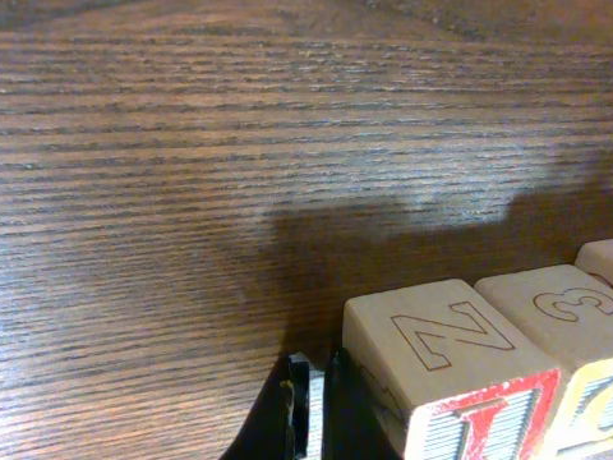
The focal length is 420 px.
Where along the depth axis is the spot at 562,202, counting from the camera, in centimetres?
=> Roughly 9.8 centimetres from the viewpoint.
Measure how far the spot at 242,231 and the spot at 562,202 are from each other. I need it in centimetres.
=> Roughly 7.5 centimetres.
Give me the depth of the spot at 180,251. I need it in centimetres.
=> 7.7 centimetres or so.
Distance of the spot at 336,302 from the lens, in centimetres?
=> It's 9.2 centimetres away.
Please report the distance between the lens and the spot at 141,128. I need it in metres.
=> Approximately 0.066 metres.
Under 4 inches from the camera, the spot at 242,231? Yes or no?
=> Yes
